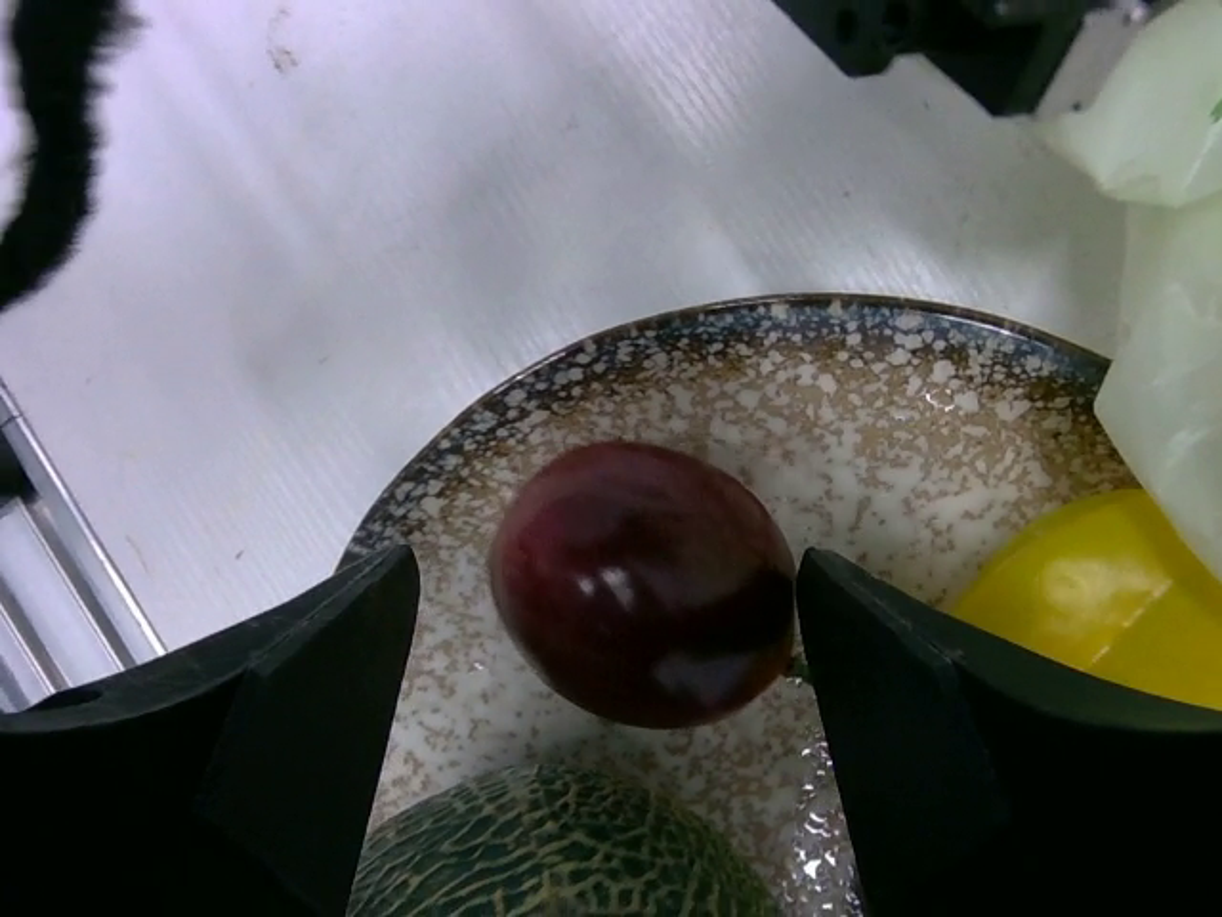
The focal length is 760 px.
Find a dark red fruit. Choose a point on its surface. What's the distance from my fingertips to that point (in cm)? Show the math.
Where the fingertips would meet: at (604, 560), depth ≈ 14.9 cm
Dark red fruit: at (644, 608), depth ≈ 13.9 cm
Forward = object depth - fingertip depth = 13.9 - 14.9 = -1.0 cm
Right of the fingertips ≈ 0.7 cm
Down from the fingertips ≈ 0.7 cm
Straight-line distance = √(forward² + right² + down²) = √((-1.0)² + 0.7² + 0.7²) = 1.4 cm
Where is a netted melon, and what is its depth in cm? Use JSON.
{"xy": [554, 854], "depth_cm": 12.8}
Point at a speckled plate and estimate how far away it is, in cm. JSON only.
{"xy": [898, 430], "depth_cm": 17.3}
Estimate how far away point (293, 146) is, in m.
0.20
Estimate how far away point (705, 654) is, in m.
0.14
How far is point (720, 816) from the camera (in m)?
0.20
